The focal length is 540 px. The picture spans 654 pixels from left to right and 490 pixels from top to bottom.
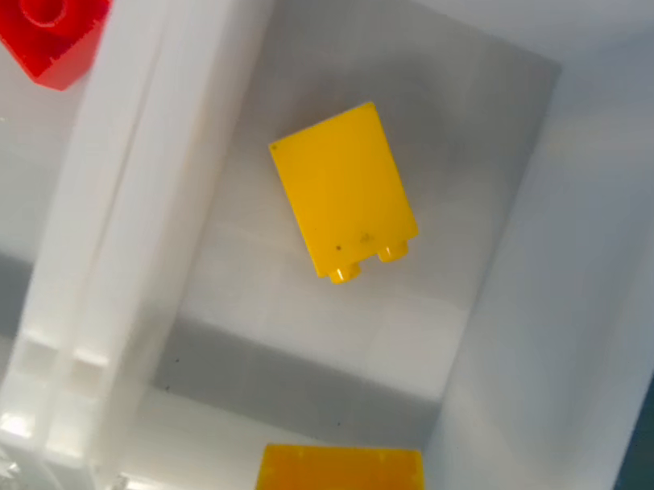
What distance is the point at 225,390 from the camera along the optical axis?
0.19m

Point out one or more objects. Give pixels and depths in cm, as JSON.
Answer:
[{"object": "yellow lego", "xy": [345, 191], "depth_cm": 15.8}]

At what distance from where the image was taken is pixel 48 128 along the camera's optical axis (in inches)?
6.99

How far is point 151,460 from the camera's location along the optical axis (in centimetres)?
15.4

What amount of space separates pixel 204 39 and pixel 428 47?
0.333 ft

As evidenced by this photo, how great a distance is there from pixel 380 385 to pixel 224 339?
0.192 feet

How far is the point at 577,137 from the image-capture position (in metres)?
0.17

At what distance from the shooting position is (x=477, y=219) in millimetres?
195

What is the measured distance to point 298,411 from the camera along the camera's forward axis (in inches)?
7.74

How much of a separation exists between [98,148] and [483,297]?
0.14 meters

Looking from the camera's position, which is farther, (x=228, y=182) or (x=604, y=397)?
(x=228, y=182)

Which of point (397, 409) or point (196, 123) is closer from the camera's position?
point (196, 123)

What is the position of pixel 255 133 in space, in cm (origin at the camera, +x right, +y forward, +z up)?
(-2.4, 18.4, 3.6)

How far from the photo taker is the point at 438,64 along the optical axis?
186 millimetres

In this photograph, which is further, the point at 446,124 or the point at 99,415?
the point at 446,124

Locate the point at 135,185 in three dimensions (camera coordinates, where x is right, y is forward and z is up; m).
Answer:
(-0.039, 0.109, 0.011)

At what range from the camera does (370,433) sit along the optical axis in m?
0.20

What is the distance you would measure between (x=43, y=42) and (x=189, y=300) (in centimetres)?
8.7
